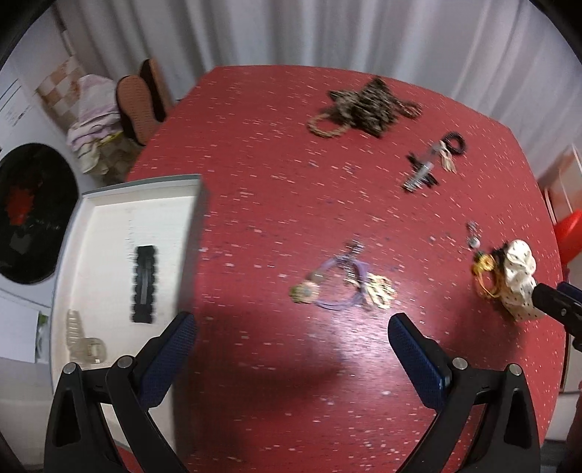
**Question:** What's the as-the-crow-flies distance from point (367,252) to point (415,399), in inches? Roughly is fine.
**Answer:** 6

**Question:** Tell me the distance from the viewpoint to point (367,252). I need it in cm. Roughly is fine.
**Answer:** 21

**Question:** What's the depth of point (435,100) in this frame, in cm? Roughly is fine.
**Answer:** 34

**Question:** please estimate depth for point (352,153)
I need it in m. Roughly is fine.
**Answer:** 0.27

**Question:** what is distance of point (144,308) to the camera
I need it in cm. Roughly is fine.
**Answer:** 18

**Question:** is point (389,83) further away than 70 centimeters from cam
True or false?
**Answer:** false

